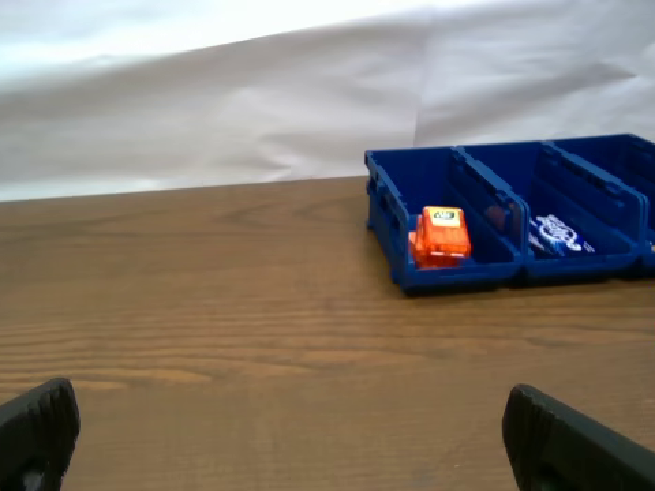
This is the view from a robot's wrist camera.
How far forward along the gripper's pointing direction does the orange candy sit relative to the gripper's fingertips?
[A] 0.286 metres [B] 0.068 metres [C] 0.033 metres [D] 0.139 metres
A

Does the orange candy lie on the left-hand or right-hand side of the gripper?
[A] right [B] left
A

